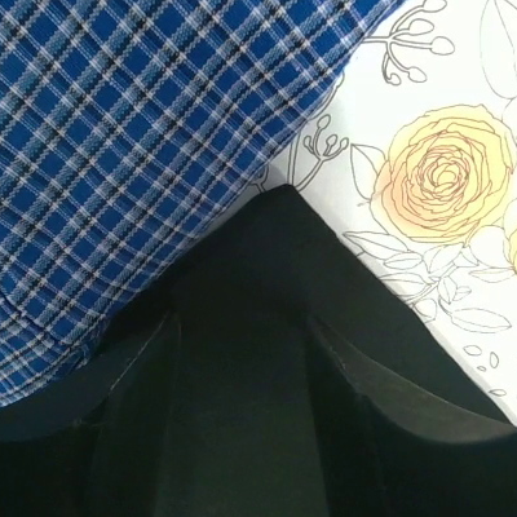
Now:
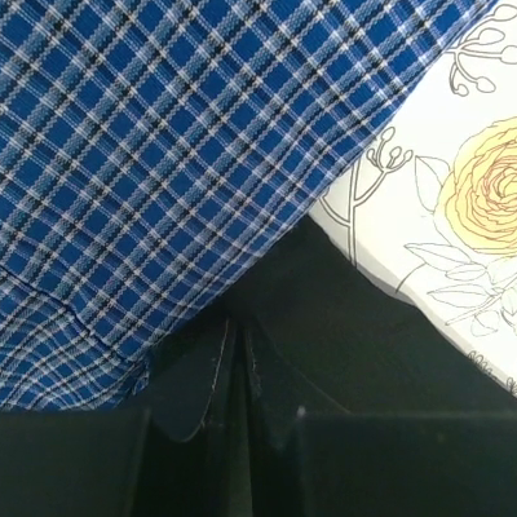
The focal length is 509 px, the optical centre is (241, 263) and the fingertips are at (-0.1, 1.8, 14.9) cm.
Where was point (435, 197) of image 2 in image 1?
[372, 185]
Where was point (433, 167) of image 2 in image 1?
[369, 155]
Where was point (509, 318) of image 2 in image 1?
[446, 306]
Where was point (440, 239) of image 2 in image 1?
[377, 228]
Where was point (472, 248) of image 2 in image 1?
[408, 237]
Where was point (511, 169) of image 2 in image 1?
[443, 159]
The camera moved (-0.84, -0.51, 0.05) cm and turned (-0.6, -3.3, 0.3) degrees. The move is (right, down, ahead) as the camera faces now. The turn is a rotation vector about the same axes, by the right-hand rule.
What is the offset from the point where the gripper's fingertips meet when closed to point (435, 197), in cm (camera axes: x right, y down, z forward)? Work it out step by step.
In image 1: (372, 185)
Lens distortion: small
With the camera's turn undone = (372, 185) rotated by (0.6, 3.3, -0.3) degrees = (404, 177)
Parallax in x = 404 − 435 = -31 px
Pixels from centre = 404 − 241 = 163 px
Depth = (focal length × move right − pixels from centre × move ahead) / parallax = (509 × (-0.84) − 163 × 0.05) / (-31) = (-427.56 − 8.15) / (-31) = -435.71 / (-31) = 14.1 cm
Right of the camera = (x − centre x) × depth / focal length = (435 − 241) × 14.1 / 509 = 5.4 cm
Down from the camera = (y − centre y) × depth / focal length = (197 − 263) × 14.1 / 509 = -1.8 cm
Offset = (right, down, depth) − fingertips = (5.4, -1.8, 14.1) − (-0.1, 1.8, 14.9) = (5.5, -3.6, -0.8) cm
Between the fingers? no
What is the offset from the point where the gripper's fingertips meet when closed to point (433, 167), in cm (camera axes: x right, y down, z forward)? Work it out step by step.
In image 1: (369, 155)
Lens distortion: small
With the camera's turn undone = (369, 155) rotated by (0.6, 3.3, -0.3) degrees = (400, 147)
Parallax in x = 400 − 433 = -33 px
Pixels from centre = 400 − 241 = 159 px
Depth = (focal length × move right − pixels from centre × move ahead) / parallax = (509 × (-0.84) − 159 × 0.05) / (-33) = (-427.56 − 7.95) / (-33) = -435.51 / (-33) = 13.2 cm
Right of the camera = (x − centre x) × depth / focal length = (433 − 241) × 13.2 / 509 = 5.0 cm
Down from the camera = (y − centre y) × depth / focal length = (167 − 263) × 13.2 / 509 = -2.5 cm
Offset = (right, down, depth) − fingertips = (5.0, -2.5, 13.2) − (-0.1, 1.8, 14.9) = (5.1, -4.3, -1.7) cm
Between the fingers? no
